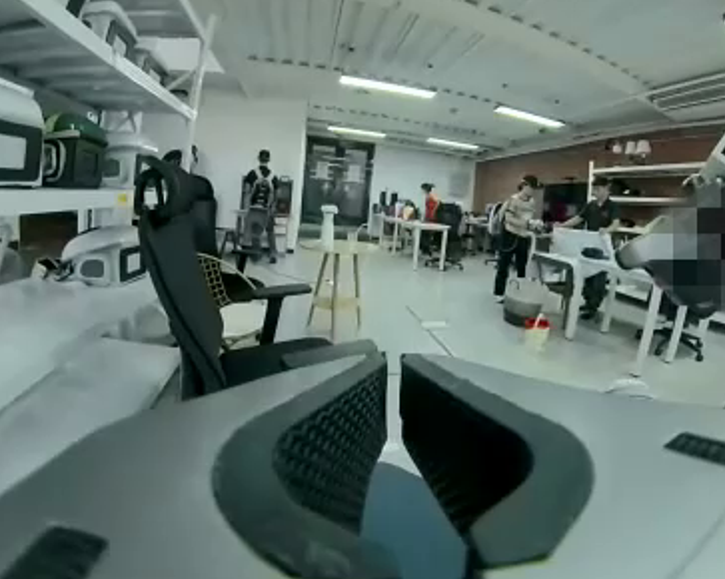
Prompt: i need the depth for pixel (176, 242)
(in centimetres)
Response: 74.5 centimetres

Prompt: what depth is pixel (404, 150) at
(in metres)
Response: 5.203 metres

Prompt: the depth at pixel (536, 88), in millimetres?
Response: 3217 millimetres

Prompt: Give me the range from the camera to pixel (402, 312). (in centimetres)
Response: 315.2 centimetres

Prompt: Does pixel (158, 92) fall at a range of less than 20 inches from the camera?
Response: no

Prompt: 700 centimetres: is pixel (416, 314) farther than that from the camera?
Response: no

